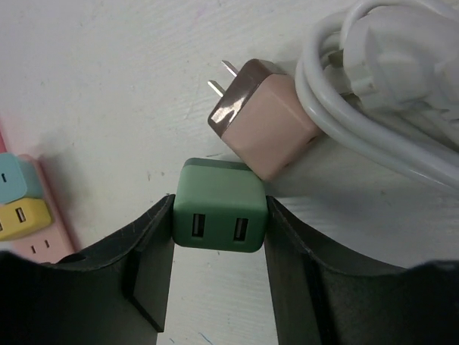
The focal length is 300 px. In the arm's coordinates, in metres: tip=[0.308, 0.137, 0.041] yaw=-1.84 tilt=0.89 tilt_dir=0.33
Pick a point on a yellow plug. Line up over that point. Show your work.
Yellow plug: at (23, 216)
Going straight down, the gripper lands at: (219, 203)
Gap right in the image ≈ -0.185 m
Gap up in the image ≈ -0.040 m
Image right, in the arm's axes = (cos(yaw), sin(yaw)) = (cos(-1.84), sin(-1.84)) = (-0.266, -0.964)
Image up, in the arm's axes = (-sin(yaw), cos(yaw)) = (0.964, -0.266)
Move = gap right · image right + gap up · image up = -0.185 · (-0.266, -0.964) + (-0.040) · (0.964, -0.266) = (0.011, 0.189) m
Target = tip + move = (0.308, 0.137) + (0.011, 0.189) = (0.319, 0.326) m
Distance to move = √(0.011² + 0.189²) = 0.189 m
Already lined up (within 0.02 m)? 0.189 ≥ 0.02, so no
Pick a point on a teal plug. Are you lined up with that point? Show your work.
Teal plug: at (220, 214)
Going straight down, the gripper lands at: (219, 203)
Gap right in the image ≈ 0.015 m
Gap up in the image ≈ 0.003 m
Image right, in the arm's axes = (cos(yaw), sin(yaw)) = (cos(-1.84), sin(-1.84)) = (-0.266, -0.964)
Image up, in the arm's axes = (-sin(yaw), cos(yaw)) = (0.964, -0.266)
Move = gap right · image right + gap up · image up = 0.015 · (-0.266, -0.964) + 0.003 · (0.964, -0.266) = (-0.001, -0.015) m
Target = tip + move = (0.308, 0.137) + (-0.001, -0.015) = (0.307, 0.122) m
Distance to move = √((-0.001)² + (-0.015)²) = 0.015 m
Lined up (within 0.02 m)? 0.015 < 0.02, so yes
